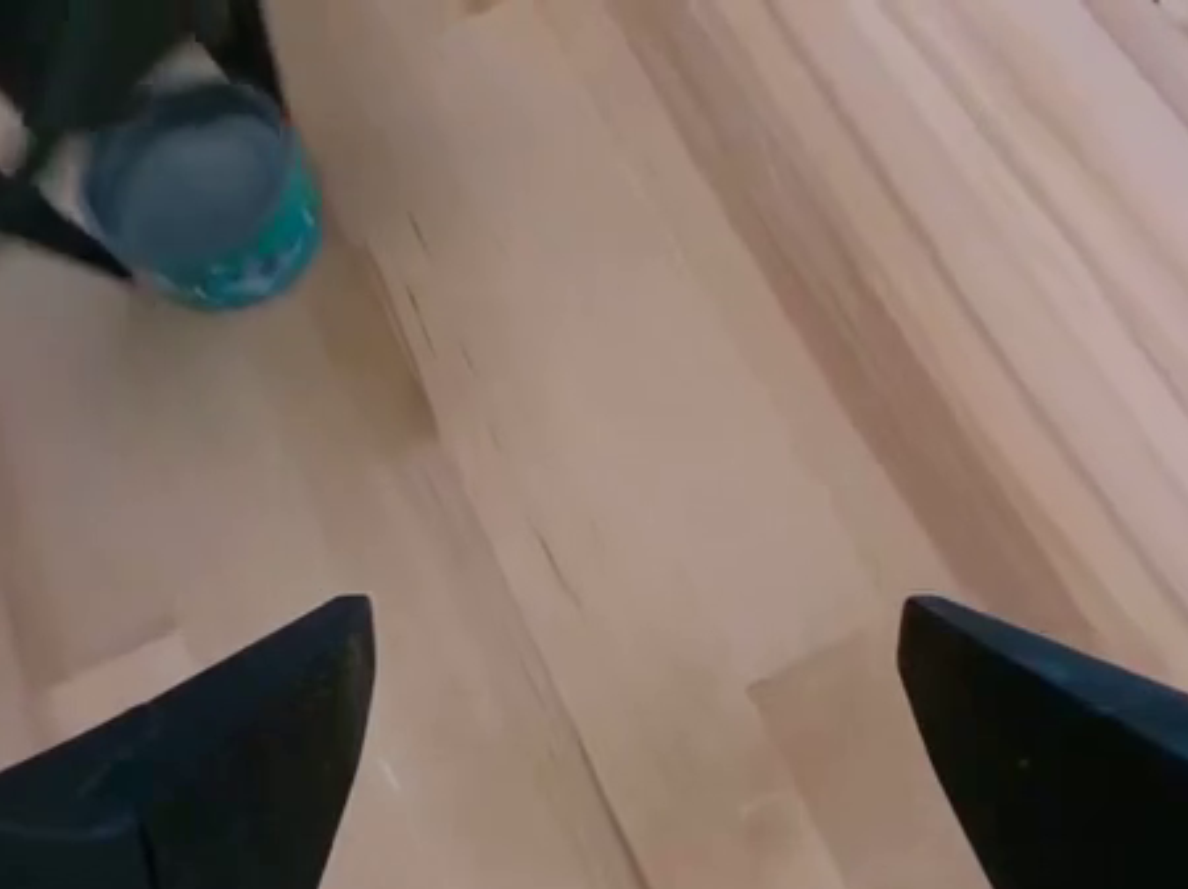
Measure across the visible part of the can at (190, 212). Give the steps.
Real span ≈ 6.2 cm
Endpoints: (127, 265), (289, 129)
Apparent span = √((289 - 127)² + (265 - 129)²) = 212 px
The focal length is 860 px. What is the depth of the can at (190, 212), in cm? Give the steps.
Distance = focal length × real span / apparent span = 860 × 6.2 / 212 = 25.2 cm
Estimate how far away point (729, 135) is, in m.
0.279
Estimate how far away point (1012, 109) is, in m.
0.276
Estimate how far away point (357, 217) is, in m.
0.279
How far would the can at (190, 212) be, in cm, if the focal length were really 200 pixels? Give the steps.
Distance = focal length × real span / apparent span = 200 × 6.2 / 212 = 5.8 cm
